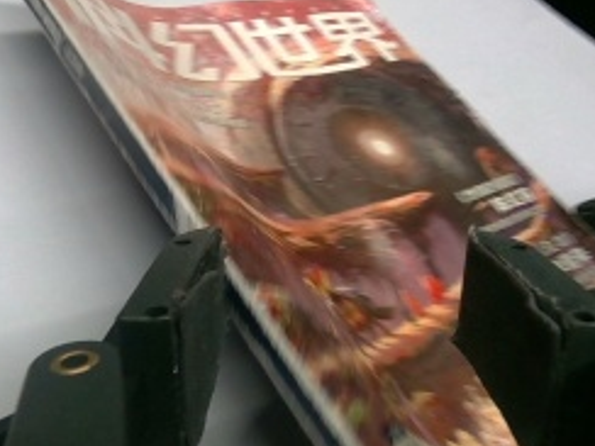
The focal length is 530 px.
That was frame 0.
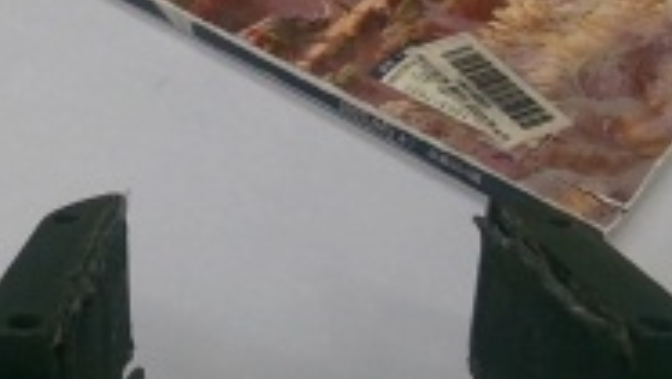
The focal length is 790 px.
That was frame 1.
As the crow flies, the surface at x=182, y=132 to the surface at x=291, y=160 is 2.7cm.
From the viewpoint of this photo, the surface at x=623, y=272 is 8.6cm away.
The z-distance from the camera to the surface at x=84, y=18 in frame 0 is 18.3cm.
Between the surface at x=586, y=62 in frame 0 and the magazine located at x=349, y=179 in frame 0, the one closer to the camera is the magazine located at x=349, y=179 in frame 0.
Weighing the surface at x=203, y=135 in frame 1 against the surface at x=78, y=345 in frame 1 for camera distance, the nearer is the surface at x=78, y=345 in frame 1.
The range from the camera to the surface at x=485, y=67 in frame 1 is 19.5cm.
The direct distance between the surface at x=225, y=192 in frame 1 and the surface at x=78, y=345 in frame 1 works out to 9.7cm.
